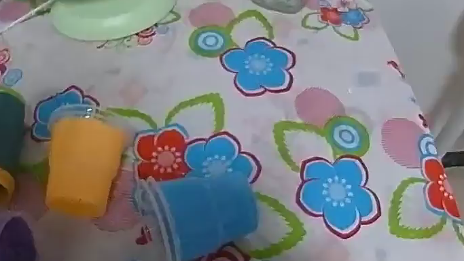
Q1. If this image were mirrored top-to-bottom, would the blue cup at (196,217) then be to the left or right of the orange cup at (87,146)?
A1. right

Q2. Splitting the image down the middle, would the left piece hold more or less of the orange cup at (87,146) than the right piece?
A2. more

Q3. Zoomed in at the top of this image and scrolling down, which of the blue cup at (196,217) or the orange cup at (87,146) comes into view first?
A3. the orange cup

